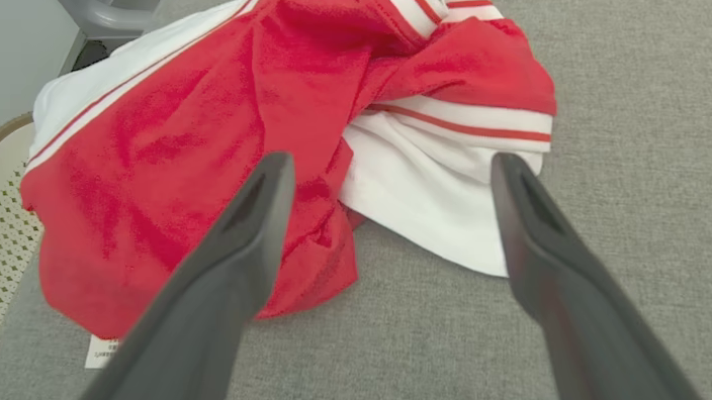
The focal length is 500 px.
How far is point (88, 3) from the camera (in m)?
0.708
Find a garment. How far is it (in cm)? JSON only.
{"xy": [361, 74], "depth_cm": 21.9}
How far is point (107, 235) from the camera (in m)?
0.196
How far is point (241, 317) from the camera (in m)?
0.077
